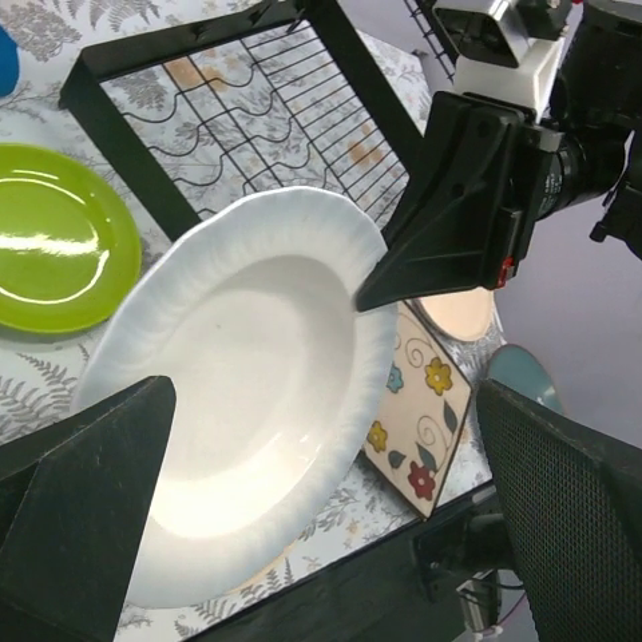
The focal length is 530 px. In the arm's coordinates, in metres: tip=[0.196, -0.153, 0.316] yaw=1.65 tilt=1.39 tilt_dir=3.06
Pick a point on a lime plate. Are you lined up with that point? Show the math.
Lime plate: pixel (23, 254)
Going straight down, the gripper lands at: (30, 490)
Error right in the image ≈ -0.044 m
Error up in the image ≈ 0.163 m
Image right, in the arm's axes = (cos(yaw), sin(yaw)) = (cos(1.65), sin(1.65)) = (-0.079, 0.997)
Image up, in the arm's axes = (-sin(yaw), cos(yaw)) = (-0.997, -0.079)
Move = error right × image right + error up × image up = -0.044 × (-0.079, 0.997) + 0.163 × (-0.997, -0.079) = (-0.159, -0.057) m
Goal = tip + move = (0.196, -0.153) + (-0.159, -0.057) = (0.037, -0.210) m
Distance to move = √((-0.159)² + (-0.057)²) = 0.169 m
Lined up (within 0.02 m)? 0.169 ≥ 0.02, so no
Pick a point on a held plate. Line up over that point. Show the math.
Held plate: pixel (250, 401)
Going straight down, the gripper lands at: (30, 490)
Error right in the image ≈ 0.056 m
Error up in the image ≈ 0.037 m
Image right, in the arm's axes = (cos(yaw), sin(yaw)) = (cos(1.65), sin(1.65)) = (-0.079, 0.997)
Image up, in the arm's axes = (-sin(yaw), cos(yaw)) = (-0.997, -0.079)
Move = error right × image right + error up × image up = 0.056 × (-0.079, 0.997) + 0.037 × (-0.997, -0.079) = (-0.041, 0.053) m
Goal = tip + move = (0.196, -0.153) + (-0.041, 0.053) = (0.155, -0.100) m
Distance to move = √((-0.041)² + 0.053²) = 0.067 m
Lined up before moving (within 0.02 m)? 0.067 ≥ 0.02, so no
